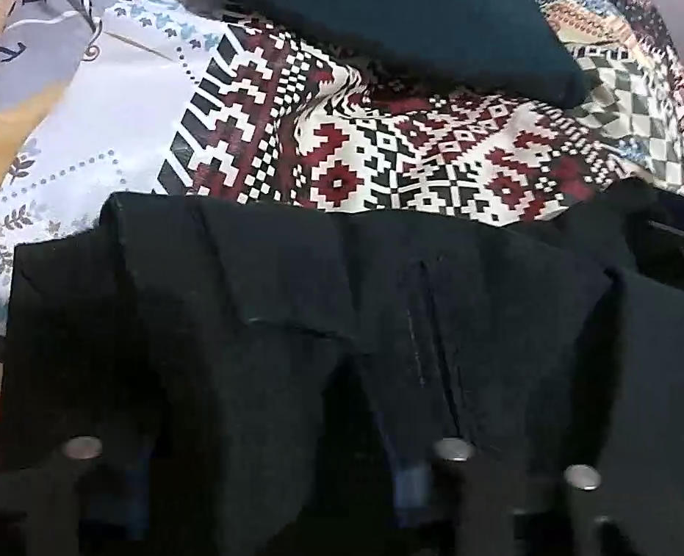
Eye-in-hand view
| shallower of the spot at (323, 308) and the spot at (21, 42) | spot at (323, 308) |
| which farther the spot at (302, 69) or the spot at (2, 323) | spot at (302, 69) |
| the spot at (289, 85) depth beyond the spot at (459, 361) (cm) | 3.8 |
| 3D dist the spot at (289, 85) to the spot at (2, 323) (cm) | 12.7 |
| dist the spot at (120, 413) to the spot at (21, 42) (cm) | 20.6 |
| point-to-point distance the spot at (302, 69)–the spot at (459, 361) (cm) | 12.2 |
| depth to the spot at (120, 413) (cm) | 8.0 |
